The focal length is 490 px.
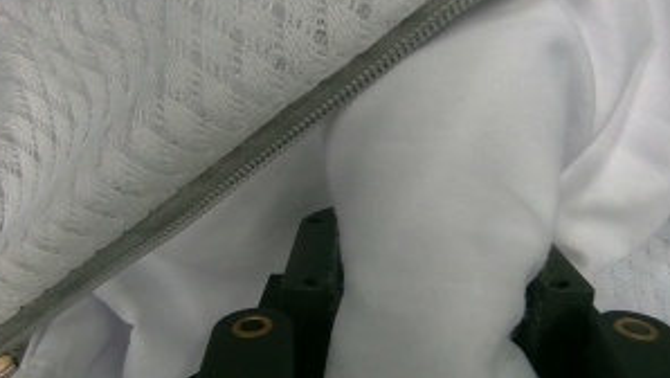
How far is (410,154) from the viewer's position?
0.08 m

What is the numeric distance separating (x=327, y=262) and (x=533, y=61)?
1.93 inches

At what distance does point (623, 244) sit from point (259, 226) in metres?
0.10

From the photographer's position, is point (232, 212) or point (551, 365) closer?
point (551, 365)

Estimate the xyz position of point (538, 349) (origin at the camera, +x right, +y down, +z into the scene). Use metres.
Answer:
(0.033, 0.026, 0.076)

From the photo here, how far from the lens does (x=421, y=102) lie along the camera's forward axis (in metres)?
0.08

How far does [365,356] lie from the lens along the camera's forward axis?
0.07m

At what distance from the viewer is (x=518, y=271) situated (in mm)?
71

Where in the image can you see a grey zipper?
(232,160)

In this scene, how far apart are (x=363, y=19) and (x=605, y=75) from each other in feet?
0.18

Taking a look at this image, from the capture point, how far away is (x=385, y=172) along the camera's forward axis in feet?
0.25

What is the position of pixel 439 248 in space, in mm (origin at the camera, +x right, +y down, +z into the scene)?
(16, 9, 71)

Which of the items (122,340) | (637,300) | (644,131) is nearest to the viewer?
(644,131)

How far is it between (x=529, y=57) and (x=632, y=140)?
0.06 meters

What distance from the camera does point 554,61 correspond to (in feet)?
0.27

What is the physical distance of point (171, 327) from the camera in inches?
6.34

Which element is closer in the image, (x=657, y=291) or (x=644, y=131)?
(x=644, y=131)

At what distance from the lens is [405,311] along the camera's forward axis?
0.07m
